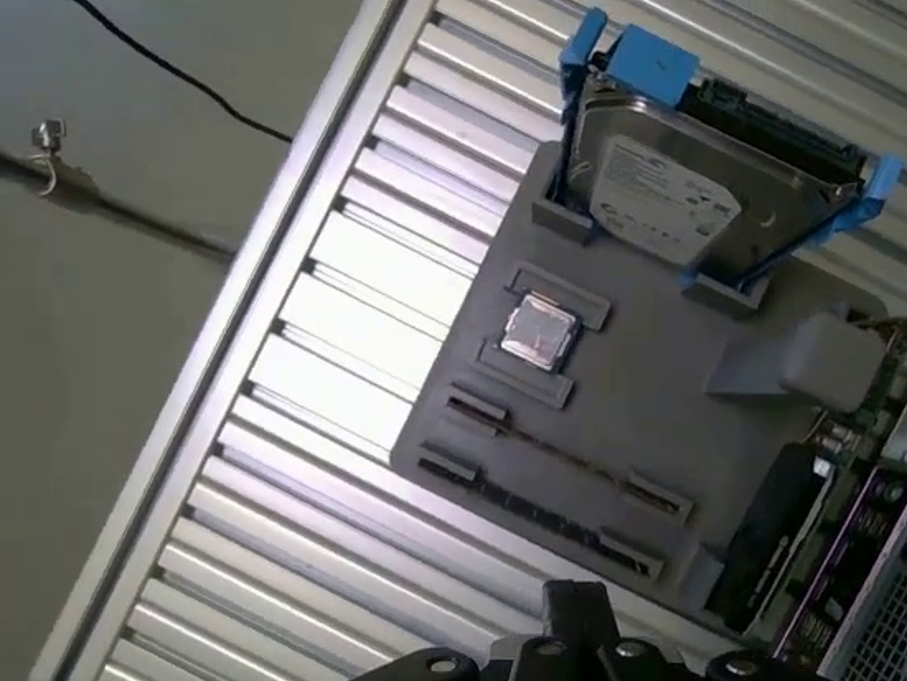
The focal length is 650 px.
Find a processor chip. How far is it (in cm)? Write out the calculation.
Location: (540, 328)
Edge pixels: (510, 317), (569, 346)
Apparent size = sqrt((569 - 510)**2 + (346 - 317)**2) = 66 px
Physical size ~ 3.6 cm
Distance = focal length * physical size / apparent size = 650 * 3.6 / 66 = 35.5 cm
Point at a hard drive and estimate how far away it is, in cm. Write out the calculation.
Location: (709, 183)
Edge pixels: (577, 115), (812, 228)
Apparent size = sqrt((812 - 577)**2 + (228 - 115)**2) = 261 px
Physical size ~ 9.8 cm
Distance = focal length * physical size / apparent size = 650 * 9.8 / 261 = 24.4 cm
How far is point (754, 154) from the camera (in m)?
0.217
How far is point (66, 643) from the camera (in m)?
0.374
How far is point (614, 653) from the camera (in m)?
0.109
